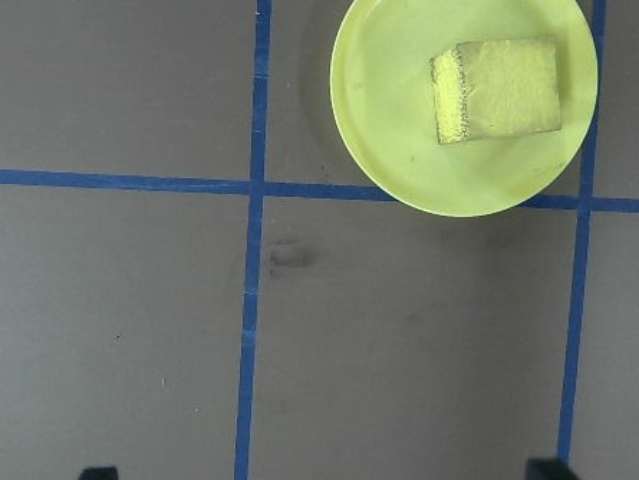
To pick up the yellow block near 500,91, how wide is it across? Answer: 80 mm
